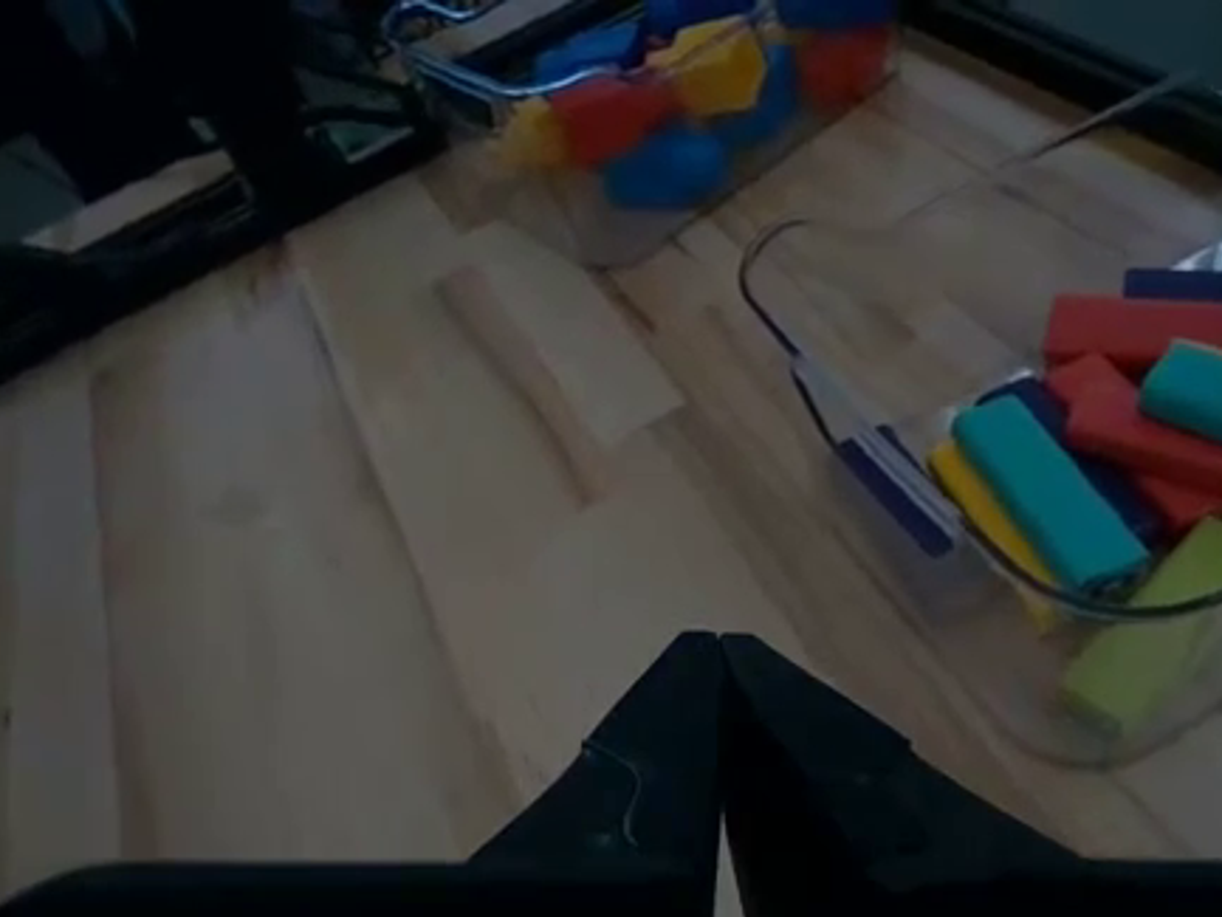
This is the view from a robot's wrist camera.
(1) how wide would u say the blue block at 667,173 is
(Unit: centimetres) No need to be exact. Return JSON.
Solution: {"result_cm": 4}
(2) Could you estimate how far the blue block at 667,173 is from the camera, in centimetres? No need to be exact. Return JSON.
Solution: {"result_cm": 48}
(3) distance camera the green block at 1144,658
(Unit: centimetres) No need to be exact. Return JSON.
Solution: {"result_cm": 26}
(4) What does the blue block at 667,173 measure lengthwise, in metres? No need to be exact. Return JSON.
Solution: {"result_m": 0.06}
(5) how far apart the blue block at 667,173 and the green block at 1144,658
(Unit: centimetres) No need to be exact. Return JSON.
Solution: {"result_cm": 33}
